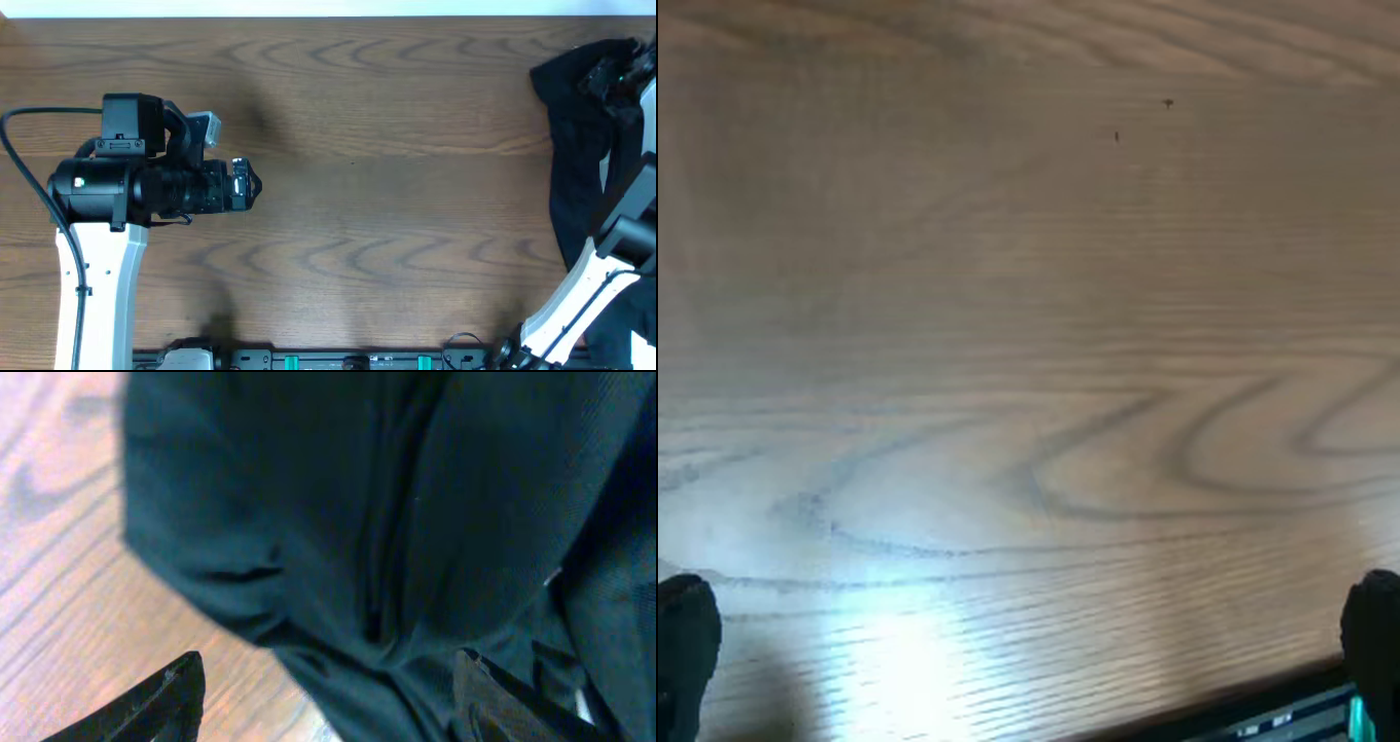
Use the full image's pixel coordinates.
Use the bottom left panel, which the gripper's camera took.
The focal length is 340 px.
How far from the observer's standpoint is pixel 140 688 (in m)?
0.071

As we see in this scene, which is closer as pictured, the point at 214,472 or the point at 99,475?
the point at 214,472

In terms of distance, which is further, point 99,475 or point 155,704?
point 99,475

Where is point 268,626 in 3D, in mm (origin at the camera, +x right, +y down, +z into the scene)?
(-29, 34, 168)

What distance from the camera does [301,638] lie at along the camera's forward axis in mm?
162

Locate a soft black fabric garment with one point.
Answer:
[415,503]

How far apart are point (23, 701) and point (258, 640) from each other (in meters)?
0.200

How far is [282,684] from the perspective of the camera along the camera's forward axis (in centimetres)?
19.1

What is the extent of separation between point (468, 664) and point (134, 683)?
0.208 meters

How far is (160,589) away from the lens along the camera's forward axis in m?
0.202

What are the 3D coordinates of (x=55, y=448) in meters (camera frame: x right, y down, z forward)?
(-0.169, -0.067, 0.208)

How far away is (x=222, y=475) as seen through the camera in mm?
141

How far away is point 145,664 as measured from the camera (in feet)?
0.689

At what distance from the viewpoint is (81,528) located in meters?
0.210

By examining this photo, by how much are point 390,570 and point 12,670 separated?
10.86 inches

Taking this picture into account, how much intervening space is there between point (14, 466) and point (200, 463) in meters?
0.170

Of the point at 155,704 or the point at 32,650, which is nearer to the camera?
the point at 155,704

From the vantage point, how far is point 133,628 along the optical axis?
0.687 ft
